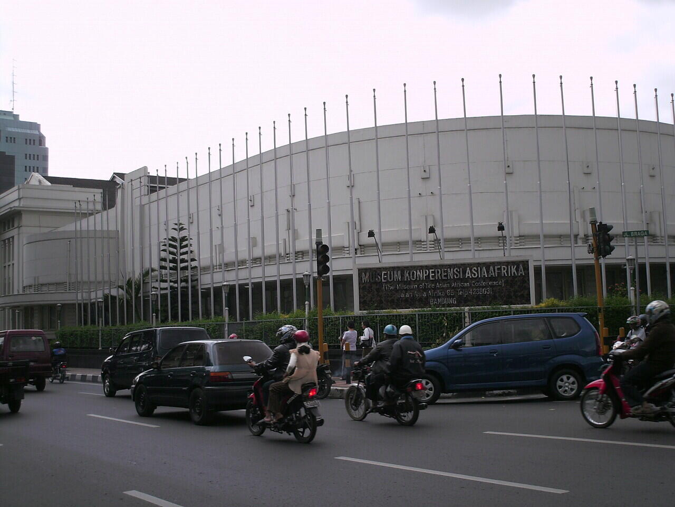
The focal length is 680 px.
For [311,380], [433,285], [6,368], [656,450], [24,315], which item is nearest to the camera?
[656,450]

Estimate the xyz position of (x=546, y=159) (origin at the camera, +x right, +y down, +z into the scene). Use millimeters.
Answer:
(10275, -4611, 33594)

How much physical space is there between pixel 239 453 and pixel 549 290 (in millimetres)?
28573

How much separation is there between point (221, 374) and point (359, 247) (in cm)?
2325

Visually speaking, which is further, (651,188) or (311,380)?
(651,188)

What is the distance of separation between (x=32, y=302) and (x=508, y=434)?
5272cm

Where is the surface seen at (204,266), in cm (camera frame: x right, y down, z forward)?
(-873, 85, 4469)

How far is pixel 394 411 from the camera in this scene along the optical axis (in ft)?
36.5

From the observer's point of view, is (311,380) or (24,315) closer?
(311,380)

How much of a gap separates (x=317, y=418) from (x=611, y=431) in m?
4.15

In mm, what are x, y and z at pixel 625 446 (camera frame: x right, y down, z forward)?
(3556, 2372, 8414)

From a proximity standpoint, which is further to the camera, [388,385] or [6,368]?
[6,368]

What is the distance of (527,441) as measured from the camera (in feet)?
29.8

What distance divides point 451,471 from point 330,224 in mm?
25283

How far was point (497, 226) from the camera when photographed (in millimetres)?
32656

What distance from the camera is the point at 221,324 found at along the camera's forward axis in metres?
27.6

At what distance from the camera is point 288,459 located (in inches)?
331

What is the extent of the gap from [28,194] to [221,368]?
5860cm

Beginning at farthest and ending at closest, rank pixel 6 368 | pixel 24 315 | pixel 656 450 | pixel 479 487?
1. pixel 24 315
2. pixel 6 368
3. pixel 656 450
4. pixel 479 487

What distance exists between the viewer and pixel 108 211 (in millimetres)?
52625

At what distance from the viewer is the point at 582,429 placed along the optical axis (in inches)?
391

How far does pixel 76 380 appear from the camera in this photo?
28.8 m

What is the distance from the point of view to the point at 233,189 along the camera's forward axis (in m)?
38.8
